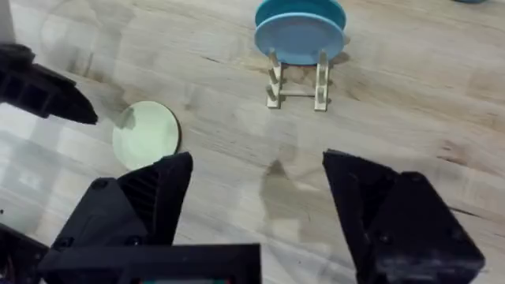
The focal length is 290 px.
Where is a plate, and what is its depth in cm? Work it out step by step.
Position in the image: (301, 34)
Edge pixels: (255, 38), (343, 38)
Apparent span = 343 - 255 = 88 px
True span ≈ 10.8 cm
Distance = focal length * true span / apparent span = 290 * 10.8 / 88 = 35.6 cm
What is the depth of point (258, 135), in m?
0.432
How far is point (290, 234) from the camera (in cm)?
40.9
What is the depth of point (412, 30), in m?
0.406
